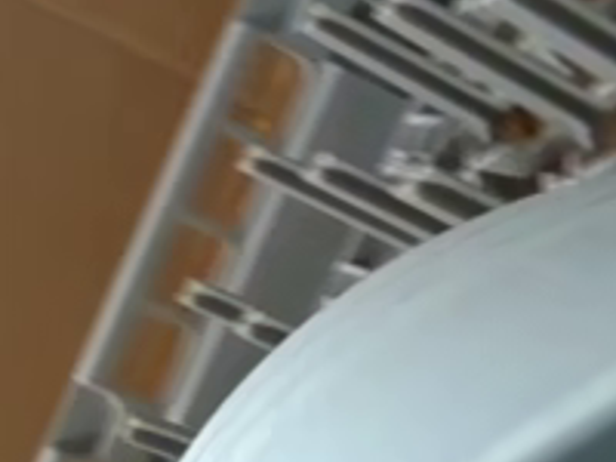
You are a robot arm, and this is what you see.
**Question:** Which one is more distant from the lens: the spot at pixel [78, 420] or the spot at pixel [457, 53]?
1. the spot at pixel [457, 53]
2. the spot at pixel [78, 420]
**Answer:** 2. the spot at pixel [78, 420]

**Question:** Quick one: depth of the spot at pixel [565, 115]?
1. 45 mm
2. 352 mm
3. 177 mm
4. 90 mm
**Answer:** 2. 352 mm

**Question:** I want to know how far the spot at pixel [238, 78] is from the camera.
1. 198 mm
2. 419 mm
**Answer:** 2. 419 mm

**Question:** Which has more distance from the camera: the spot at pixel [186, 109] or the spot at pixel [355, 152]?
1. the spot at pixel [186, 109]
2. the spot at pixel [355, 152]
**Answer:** 1. the spot at pixel [186, 109]

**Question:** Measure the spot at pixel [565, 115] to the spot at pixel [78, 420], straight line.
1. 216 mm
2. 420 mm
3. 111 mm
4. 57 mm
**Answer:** 1. 216 mm

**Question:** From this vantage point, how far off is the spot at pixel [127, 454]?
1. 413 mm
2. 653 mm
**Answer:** 1. 413 mm

